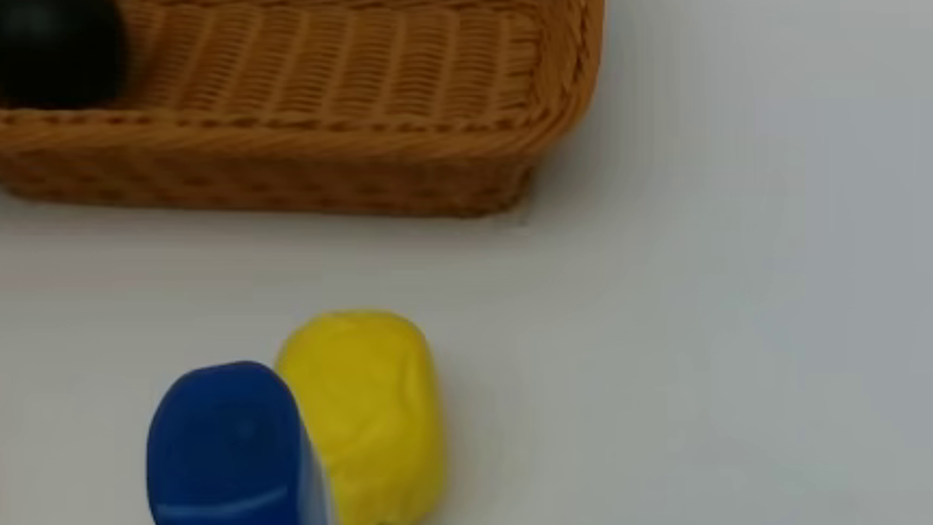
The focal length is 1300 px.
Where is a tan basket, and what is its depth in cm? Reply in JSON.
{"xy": [359, 42], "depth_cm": 64.3}
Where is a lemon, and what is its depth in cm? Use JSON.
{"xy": [359, 366], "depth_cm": 42.8}
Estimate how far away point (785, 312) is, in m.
0.51
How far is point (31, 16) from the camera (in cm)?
57.7
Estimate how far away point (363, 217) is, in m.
0.56
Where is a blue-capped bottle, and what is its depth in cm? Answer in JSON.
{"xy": [234, 474], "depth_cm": 25.0}
